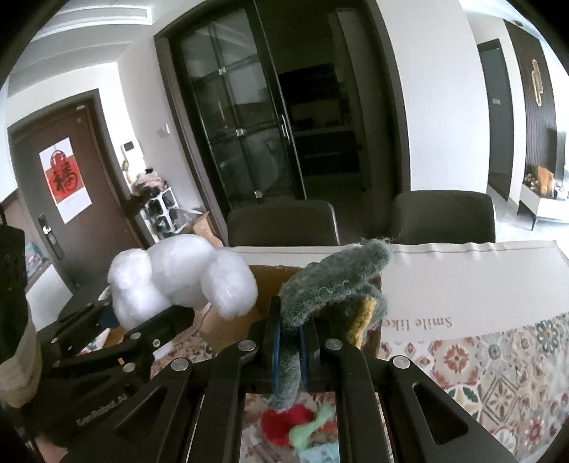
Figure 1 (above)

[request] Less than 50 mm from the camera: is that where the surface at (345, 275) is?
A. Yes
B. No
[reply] B. No
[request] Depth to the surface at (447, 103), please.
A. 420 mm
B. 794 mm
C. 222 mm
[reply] B. 794 mm
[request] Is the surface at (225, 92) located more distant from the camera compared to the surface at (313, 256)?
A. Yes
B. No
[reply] A. Yes
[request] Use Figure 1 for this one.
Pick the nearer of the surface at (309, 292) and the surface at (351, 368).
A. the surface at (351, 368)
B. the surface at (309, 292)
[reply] A. the surface at (351, 368)
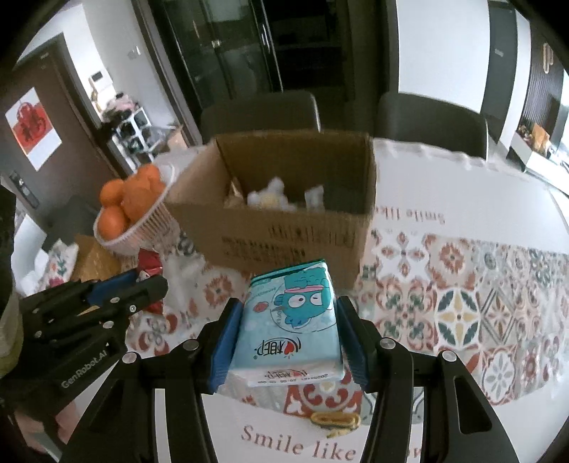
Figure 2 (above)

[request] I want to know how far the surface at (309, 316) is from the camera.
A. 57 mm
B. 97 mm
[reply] B. 97 mm
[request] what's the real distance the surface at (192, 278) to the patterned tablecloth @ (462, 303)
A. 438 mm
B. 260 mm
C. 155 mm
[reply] A. 438 mm
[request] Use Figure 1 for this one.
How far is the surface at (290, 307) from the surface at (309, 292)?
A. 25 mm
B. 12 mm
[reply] B. 12 mm
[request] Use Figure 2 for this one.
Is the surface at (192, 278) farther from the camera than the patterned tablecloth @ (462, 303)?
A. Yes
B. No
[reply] A. Yes
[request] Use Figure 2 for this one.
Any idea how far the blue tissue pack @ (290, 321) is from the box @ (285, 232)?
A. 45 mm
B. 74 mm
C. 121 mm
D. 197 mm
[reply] C. 121 mm
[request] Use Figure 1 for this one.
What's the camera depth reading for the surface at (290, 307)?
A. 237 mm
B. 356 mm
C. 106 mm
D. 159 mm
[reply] C. 106 mm
